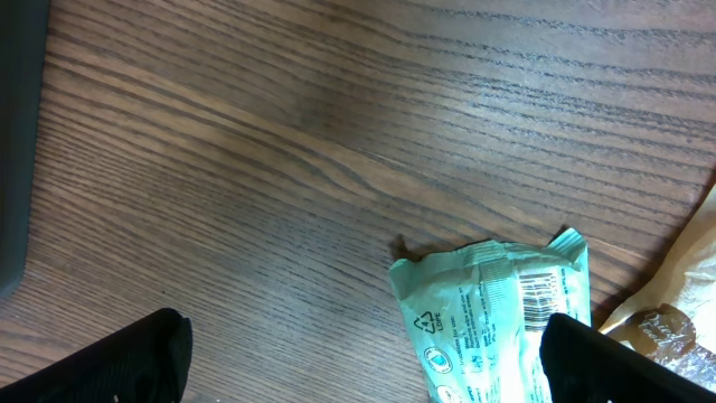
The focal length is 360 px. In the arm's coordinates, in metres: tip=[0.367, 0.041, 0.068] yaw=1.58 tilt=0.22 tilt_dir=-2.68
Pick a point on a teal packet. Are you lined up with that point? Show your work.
Teal packet: at (481, 294)
Spot straight below the gripper: (372, 234)
Error right in the image ≈ 0.045 m
Error up in the image ≈ -0.016 m
Image right, in the arm's axes = (cos(yaw), sin(yaw)) = (cos(1.58), sin(1.58)) = (-0.009, 1.000)
Image up, in the arm's axes = (-sin(yaw), cos(yaw)) = (-1.000, -0.009)
Move = error right × image right + error up × image up = 0.045 × (-0.009, 1.000) + (-0.016) × (-1.000, -0.009) = (0.016, 0.045) m
Goal = tip + move = (0.367, 0.041) + (0.016, 0.045) = (0.383, 0.086) m
Length of the move = √(0.016² + 0.045²) = 0.048 m
Lined up (within 0.02 m)? 0.048 ≥ 0.02, so no
